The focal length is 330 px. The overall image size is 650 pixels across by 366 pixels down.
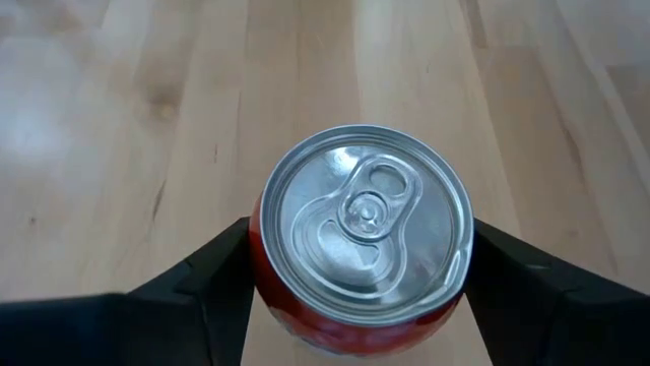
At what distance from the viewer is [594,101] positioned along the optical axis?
0.242 m

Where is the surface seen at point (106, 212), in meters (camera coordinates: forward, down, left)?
(0.232, 0.021, 0.154)

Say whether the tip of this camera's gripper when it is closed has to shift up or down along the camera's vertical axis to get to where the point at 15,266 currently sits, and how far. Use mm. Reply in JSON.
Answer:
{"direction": "down", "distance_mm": 38}

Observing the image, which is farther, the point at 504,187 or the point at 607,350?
the point at 504,187

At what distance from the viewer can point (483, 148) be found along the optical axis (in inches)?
9.14

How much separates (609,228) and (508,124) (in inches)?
3.56

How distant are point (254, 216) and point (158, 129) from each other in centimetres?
20.8

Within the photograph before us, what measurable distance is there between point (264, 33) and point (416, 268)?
27.6 centimetres

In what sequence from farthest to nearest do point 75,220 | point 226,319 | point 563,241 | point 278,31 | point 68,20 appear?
1. point 68,20
2. point 278,31
3. point 75,220
4. point 563,241
5. point 226,319

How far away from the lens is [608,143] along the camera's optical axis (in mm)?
227

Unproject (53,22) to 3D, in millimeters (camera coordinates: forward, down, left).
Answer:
(325, -159, 269)

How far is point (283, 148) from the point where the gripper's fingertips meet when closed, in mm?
147

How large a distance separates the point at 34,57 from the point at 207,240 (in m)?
0.263

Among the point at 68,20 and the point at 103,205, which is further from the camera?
the point at 68,20

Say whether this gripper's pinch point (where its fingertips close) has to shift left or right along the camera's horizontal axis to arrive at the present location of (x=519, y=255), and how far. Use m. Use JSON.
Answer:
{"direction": "right", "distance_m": 0.035}

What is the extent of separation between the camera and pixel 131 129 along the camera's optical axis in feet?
0.857

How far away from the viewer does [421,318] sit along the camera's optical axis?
7.8 cm

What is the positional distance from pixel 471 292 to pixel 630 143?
0.222 meters

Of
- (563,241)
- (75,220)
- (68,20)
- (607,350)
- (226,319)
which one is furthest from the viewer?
(68,20)

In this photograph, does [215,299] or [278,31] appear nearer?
[215,299]

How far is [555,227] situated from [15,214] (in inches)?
14.54

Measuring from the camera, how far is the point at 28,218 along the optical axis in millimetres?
234

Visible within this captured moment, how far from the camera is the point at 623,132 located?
9.04 inches

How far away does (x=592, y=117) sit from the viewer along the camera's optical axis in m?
0.236

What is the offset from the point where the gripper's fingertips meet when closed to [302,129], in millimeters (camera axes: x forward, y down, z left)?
(140, -59, 27)

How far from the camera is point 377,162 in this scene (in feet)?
0.303

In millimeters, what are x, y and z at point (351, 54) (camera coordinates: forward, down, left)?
(278, -108, -23)
